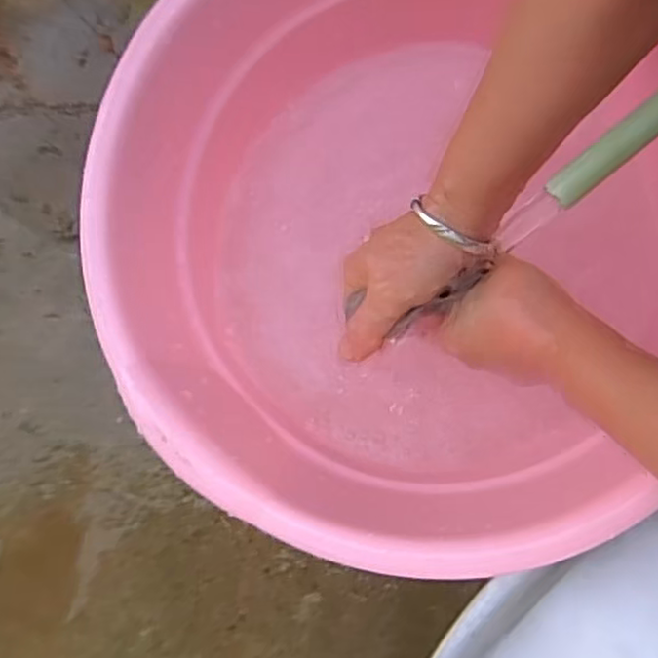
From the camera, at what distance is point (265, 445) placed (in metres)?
0.408

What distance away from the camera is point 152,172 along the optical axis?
42.7 centimetres

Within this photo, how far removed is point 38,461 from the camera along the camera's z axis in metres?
0.569

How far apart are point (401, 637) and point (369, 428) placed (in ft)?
0.593

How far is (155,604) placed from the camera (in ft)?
1.772

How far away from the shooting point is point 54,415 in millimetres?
573

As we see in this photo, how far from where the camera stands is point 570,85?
303 mm

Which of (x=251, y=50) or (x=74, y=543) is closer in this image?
(x=251, y=50)

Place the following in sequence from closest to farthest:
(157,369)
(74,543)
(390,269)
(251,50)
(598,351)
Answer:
(598,351) < (390,269) < (157,369) < (251,50) < (74,543)

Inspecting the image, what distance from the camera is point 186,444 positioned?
368 millimetres

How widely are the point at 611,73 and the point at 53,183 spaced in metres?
0.471

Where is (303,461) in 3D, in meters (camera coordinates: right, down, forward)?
(-0.012, 0.080, 0.413)

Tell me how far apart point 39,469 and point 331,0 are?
16.76 inches

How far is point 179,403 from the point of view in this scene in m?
0.384

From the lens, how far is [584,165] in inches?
12.61

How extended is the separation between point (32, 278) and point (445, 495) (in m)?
0.398

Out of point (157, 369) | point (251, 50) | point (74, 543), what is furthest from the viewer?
point (74, 543)

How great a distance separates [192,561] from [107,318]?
23.9 centimetres

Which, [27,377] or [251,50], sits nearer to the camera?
[251,50]

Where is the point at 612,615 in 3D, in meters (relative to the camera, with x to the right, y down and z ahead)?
(0.162, 0.161, 0.356)

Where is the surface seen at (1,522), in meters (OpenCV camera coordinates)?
(-0.251, 0.150, 0.566)

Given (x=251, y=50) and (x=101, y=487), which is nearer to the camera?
(x=251, y=50)

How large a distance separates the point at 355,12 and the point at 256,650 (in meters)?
0.476
